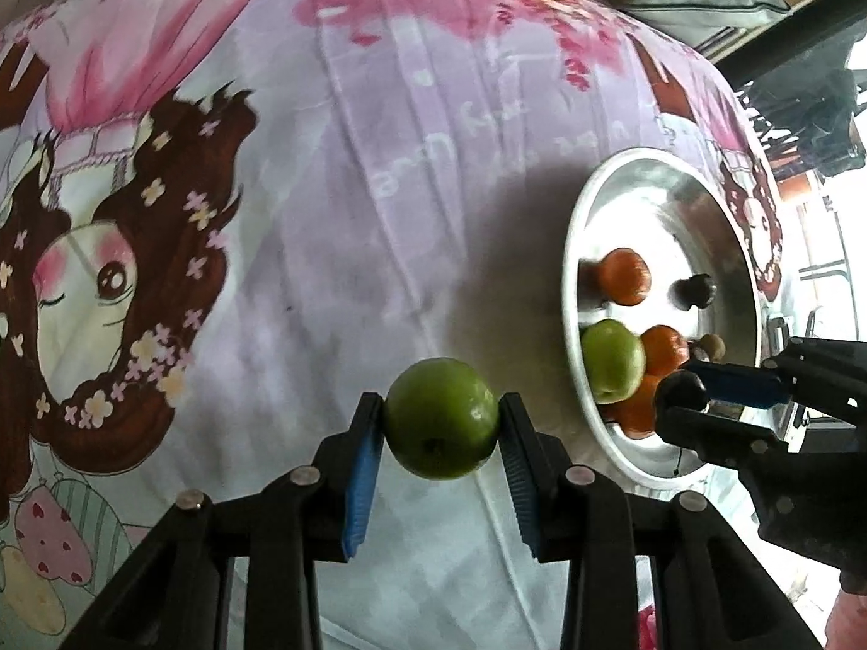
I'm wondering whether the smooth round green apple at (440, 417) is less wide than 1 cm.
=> nope
